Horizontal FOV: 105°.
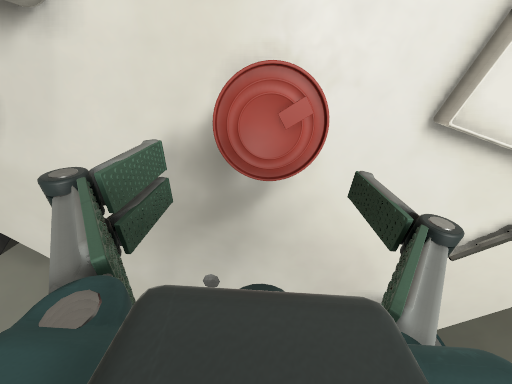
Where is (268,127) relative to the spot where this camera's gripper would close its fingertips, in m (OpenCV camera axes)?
(0.007, -0.040, -0.018)

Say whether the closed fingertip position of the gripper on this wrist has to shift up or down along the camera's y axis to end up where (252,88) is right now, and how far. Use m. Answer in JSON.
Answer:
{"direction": "up", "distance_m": 0.064}

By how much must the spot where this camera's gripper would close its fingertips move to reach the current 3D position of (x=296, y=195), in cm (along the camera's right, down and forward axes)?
(6.8, 1.8, 16.9)

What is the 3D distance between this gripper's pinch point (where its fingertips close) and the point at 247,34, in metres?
0.19

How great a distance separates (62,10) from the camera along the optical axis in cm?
23.0

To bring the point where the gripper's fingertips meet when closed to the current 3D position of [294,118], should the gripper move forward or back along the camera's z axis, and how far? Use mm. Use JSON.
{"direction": "back", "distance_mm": 24}

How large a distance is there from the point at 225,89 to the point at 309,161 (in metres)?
0.09

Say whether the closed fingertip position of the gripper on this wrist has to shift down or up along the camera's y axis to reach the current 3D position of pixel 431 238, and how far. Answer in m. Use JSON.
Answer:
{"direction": "down", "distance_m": 0.036}

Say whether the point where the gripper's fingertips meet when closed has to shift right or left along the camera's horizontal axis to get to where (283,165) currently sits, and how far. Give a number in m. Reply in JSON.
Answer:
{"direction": "right", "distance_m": 0.021}

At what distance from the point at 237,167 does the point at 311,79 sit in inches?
3.44

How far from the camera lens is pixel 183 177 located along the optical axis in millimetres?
334

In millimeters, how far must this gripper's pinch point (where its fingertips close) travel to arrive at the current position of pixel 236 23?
198

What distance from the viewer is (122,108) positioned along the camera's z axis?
282mm

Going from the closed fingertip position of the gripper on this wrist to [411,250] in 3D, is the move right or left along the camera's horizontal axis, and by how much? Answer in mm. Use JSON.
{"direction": "right", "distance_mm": 68}

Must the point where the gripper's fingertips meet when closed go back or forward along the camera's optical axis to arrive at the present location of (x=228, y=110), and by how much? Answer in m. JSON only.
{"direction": "back", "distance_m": 0.024}

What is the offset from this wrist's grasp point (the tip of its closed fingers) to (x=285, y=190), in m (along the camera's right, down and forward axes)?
(0.048, 0.009, 0.165)

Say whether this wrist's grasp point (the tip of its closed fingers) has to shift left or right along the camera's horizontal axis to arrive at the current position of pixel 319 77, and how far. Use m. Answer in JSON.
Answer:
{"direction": "right", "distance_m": 0.080}

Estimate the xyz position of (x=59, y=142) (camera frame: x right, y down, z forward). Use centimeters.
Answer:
(-31.3, -7.9, 31.0)

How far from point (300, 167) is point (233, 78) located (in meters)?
0.09

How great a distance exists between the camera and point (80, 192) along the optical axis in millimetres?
86
